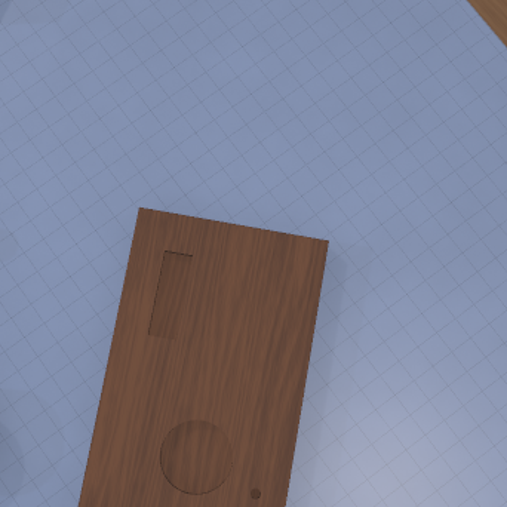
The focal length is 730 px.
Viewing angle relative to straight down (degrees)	12°
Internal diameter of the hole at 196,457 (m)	0.041 metres
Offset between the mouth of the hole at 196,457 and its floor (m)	0.005 metres
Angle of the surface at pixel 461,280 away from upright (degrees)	90°
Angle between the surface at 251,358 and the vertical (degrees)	90°
